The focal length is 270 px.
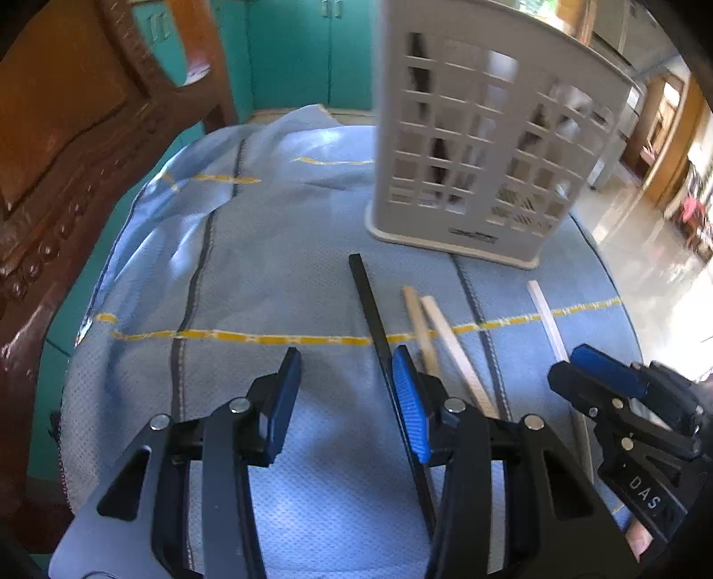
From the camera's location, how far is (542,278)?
0.526ft

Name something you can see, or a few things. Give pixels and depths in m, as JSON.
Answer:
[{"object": "pale stick", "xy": [547, 321], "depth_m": 0.140}, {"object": "black stick", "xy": [370, 303], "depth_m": 0.143}, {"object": "white slotted utensil basket", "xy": [490, 155], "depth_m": 0.111}]

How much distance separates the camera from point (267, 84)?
3.636 ft

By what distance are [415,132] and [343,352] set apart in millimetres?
112

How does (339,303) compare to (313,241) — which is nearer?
(339,303)

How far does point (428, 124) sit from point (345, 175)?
10.4 cm

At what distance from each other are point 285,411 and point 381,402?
5.1cm

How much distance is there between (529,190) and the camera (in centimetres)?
11.9

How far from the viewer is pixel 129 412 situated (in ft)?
0.312

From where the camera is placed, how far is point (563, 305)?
147 mm

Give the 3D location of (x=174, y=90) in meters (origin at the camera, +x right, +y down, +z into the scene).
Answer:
(-0.124, -0.145, 0.132)

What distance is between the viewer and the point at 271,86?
1.120 meters

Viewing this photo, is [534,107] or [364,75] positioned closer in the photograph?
[534,107]

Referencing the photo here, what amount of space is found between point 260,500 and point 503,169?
0.195 metres

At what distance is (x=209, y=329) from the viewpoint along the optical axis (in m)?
0.126

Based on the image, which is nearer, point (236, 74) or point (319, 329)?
point (319, 329)

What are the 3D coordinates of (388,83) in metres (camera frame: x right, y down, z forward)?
(0.020, -0.089, 0.095)

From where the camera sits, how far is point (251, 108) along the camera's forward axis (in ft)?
3.886
